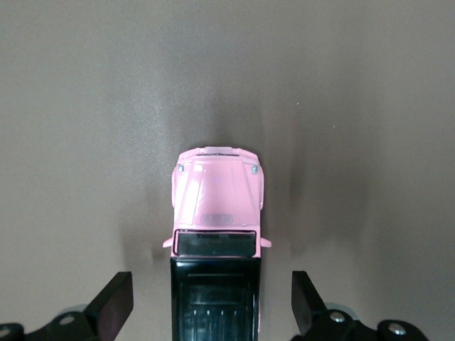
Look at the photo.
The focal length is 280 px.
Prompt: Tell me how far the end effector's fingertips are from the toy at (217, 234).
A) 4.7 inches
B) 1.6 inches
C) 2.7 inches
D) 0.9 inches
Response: B) 1.6 inches

